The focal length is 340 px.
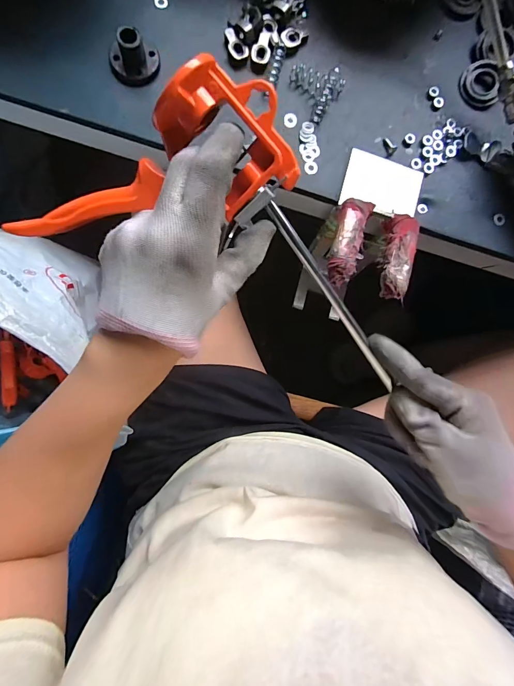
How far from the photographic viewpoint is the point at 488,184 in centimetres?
34.8

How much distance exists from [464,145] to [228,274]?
30.1cm

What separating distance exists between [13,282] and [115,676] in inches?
12.29

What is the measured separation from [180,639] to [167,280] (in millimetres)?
186

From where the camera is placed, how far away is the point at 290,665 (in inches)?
7.02

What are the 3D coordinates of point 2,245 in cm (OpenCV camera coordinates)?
(-26.3, -10.1, 35.3)

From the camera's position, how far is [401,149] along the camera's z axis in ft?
1.109

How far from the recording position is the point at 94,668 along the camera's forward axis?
16.8 cm

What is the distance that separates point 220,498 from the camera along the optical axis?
1.065ft

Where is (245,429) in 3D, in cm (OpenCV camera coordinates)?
(-1.4, 10.5, 41.6)

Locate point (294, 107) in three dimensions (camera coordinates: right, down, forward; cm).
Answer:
(3.6, -22.6, 32.9)

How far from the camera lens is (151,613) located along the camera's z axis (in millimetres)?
189

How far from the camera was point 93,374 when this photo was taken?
211 mm

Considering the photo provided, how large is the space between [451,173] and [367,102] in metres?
0.110

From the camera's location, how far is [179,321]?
195mm

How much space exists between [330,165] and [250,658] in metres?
0.375

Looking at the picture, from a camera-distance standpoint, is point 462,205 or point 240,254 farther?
point 462,205

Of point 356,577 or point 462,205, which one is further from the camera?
point 462,205

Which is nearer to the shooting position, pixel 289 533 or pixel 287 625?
pixel 287 625

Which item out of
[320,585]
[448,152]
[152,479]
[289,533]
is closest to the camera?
[320,585]

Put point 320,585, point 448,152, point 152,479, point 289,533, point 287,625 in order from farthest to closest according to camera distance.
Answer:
point 152,479 → point 448,152 → point 289,533 → point 320,585 → point 287,625

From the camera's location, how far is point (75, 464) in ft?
0.758

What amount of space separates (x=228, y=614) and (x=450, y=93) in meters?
0.483
